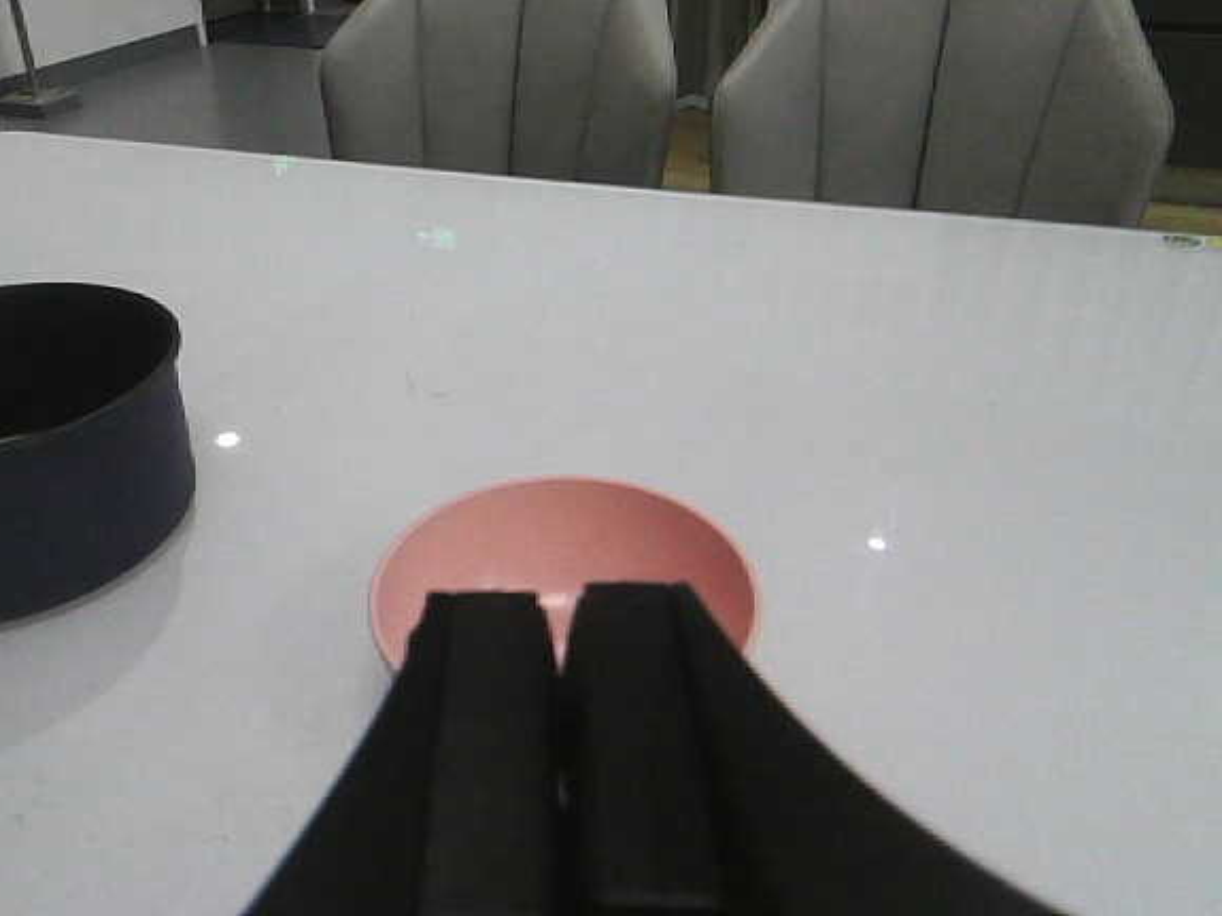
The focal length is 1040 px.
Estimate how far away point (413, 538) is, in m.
0.396
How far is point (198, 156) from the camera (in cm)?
101.9
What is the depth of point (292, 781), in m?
0.364
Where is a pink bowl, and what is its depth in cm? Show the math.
Pixel: (545, 534)
Opposite edges: (375, 577), (744, 557)
Size in the image = √((744 - 375)² + (577 - 557)²) = 370 px
True size ≈ 13.9 cm
Depth = focal length × true size / size in the image = 1040 × 13.9 / 370 = 39.1 cm
